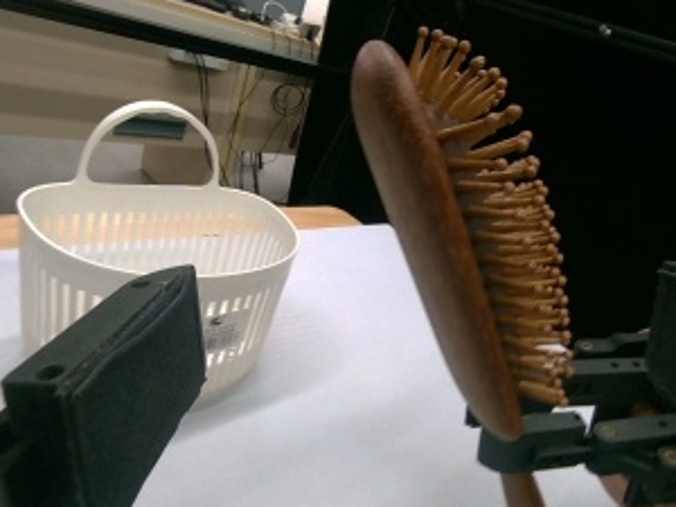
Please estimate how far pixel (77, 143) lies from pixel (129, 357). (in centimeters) 237.1 centimetres
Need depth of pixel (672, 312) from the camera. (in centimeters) 8.4 centimetres
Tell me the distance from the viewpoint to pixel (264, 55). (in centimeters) 124.4 centimetres
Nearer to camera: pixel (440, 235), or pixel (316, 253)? Pixel (440, 235)
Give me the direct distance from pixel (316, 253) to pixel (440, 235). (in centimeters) 42.8 centimetres
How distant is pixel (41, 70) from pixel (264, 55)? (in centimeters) 55.2 centimetres
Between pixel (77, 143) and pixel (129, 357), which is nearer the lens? Pixel (129, 357)
